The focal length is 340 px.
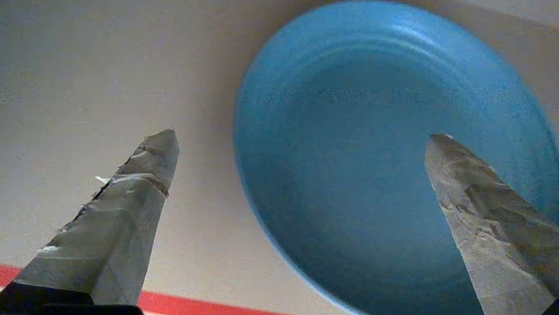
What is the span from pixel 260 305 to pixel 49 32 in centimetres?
19.5

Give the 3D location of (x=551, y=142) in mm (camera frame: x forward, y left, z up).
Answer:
(209, -169, 9)

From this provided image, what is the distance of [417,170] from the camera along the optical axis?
212 millimetres

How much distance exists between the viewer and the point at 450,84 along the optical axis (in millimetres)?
242

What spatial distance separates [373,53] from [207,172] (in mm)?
143

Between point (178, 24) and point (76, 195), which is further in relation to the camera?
point (178, 24)

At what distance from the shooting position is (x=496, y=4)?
11.19 inches

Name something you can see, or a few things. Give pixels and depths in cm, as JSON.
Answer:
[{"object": "red-edged shelf", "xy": [70, 74], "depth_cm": 18.8}, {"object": "dish", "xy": [383, 143], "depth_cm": 21.4}]

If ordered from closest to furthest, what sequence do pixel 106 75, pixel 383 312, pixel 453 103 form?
1. pixel 383 312
2. pixel 106 75
3. pixel 453 103

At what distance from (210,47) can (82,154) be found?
98 mm

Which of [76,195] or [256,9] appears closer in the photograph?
[76,195]

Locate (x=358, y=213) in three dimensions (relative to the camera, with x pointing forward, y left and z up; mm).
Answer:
(192, -45, -32)

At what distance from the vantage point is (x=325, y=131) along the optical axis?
20.9cm

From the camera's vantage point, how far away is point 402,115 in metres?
0.226

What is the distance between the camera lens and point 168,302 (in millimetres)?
161

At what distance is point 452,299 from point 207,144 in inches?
6.05

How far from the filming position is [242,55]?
216 mm

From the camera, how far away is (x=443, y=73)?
0.797 ft
